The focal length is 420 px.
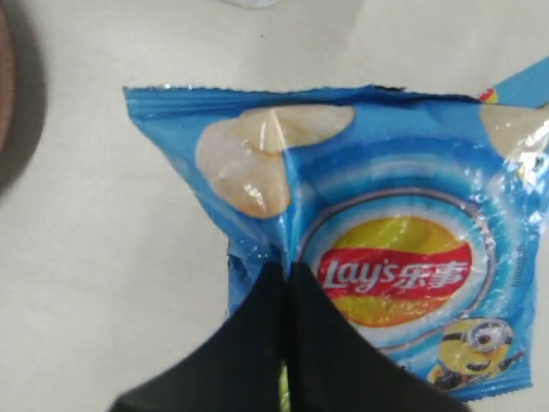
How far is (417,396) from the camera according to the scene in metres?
0.06

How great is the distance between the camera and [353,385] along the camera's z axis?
0.06 metres

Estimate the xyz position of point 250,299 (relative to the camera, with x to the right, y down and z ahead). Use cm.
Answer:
(-0.5, 2.4, 9.4)

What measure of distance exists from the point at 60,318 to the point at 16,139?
8.3 centimetres

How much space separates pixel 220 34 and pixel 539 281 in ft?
0.71

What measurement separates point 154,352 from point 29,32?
15.5 cm

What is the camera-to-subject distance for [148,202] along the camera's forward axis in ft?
0.65

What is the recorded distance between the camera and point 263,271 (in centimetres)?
11.0

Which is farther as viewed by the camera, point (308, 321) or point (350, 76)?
point (350, 76)

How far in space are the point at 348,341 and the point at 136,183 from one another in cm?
14.5

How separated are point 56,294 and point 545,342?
0.863 feet

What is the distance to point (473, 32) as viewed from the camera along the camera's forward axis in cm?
21.4

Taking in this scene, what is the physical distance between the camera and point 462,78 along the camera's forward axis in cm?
21.6

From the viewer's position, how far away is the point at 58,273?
0.640 ft

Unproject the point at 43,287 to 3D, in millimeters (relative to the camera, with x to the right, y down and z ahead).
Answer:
(-105, 45, 195)

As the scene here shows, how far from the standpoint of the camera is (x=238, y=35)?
0.20 metres

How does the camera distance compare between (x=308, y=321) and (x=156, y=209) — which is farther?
(x=156, y=209)

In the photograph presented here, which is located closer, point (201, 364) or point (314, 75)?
point (201, 364)

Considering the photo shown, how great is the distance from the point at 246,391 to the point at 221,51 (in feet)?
0.54

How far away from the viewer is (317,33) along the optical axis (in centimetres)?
20.1

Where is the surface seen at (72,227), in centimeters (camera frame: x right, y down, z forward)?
(-9.1, 1.7, 19.3)

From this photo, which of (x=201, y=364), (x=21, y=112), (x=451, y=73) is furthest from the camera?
(x=451, y=73)

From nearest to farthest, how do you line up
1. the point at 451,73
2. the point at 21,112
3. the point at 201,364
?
the point at 201,364 < the point at 21,112 < the point at 451,73
